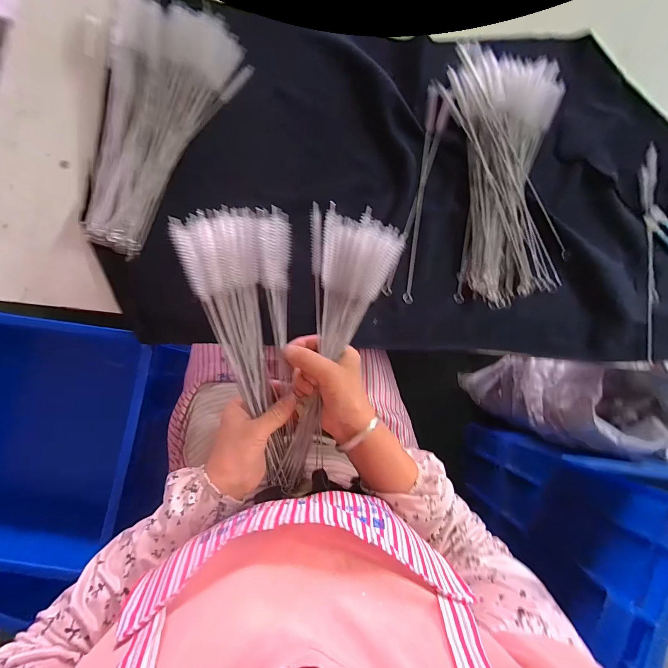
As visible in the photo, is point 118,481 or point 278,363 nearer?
point 278,363

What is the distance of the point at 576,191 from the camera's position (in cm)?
45.7

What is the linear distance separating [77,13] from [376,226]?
1.666 feet

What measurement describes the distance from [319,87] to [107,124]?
278mm

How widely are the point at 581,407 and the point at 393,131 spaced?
0.597 metres

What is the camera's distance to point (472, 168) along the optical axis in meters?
0.437

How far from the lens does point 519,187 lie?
0.435 meters

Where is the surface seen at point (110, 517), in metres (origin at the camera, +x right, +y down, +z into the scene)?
(-0.375, 0.308, 0.552)

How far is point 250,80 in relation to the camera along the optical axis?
439 mm

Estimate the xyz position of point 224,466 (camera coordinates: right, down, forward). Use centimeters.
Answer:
(-10.6, 12.8, 31.8)

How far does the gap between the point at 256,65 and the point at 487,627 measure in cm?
64.0

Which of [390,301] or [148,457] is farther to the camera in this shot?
[148,457]

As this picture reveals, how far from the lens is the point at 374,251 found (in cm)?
31.6

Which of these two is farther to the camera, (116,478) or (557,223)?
(116,478)

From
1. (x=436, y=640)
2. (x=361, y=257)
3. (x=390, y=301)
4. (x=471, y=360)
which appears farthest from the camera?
(x=471, y=360)

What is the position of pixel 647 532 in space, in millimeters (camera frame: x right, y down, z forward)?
(384, 243, 403)

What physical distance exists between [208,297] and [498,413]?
983 millimetres

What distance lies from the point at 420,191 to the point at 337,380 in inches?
11.44

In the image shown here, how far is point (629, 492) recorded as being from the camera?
1.505 feet

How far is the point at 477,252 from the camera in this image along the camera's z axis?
43.1cm

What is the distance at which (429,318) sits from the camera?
43.2 centimetres

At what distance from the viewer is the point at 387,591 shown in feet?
0.704

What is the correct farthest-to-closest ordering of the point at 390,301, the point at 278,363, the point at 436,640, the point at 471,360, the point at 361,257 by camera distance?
the point at 471,360 > the point at 390,301 > the point at 278,363 > the point at 361,257 > the point at 436,640
